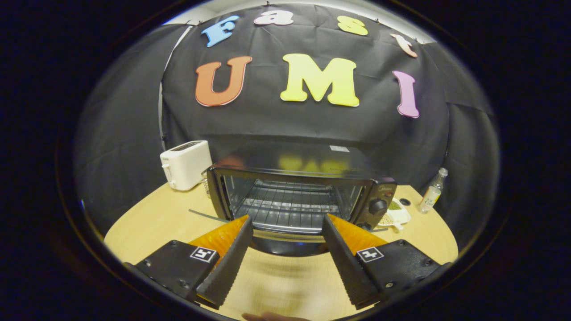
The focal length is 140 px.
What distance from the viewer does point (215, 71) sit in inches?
19.95

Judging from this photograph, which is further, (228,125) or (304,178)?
(228,125)

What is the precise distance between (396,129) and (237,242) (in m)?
0.772

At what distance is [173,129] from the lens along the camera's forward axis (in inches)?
24.08

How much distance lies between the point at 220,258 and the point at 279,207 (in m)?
0.295

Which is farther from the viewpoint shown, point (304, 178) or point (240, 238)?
point (304, 178)

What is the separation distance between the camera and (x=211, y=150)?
2.124ft

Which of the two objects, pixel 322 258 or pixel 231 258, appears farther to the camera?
pixel 322 258

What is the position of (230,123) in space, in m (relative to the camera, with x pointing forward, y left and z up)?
(0.603, 0.271, 0.209)

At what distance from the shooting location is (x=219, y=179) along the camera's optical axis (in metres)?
0.229

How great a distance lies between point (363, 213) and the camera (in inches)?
8.71

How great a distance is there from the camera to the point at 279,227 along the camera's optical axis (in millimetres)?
284

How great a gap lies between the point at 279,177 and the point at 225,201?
0.129 m

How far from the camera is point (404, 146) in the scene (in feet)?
1.846

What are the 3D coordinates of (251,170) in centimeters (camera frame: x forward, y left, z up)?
(21.9, 6.0, -1.4)

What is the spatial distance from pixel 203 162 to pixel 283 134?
365 millimetres

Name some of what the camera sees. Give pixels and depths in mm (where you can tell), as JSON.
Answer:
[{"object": "toaster oven", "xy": [294, 196], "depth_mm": 398}, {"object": "table", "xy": [147, 223]}]

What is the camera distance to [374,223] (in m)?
0.228
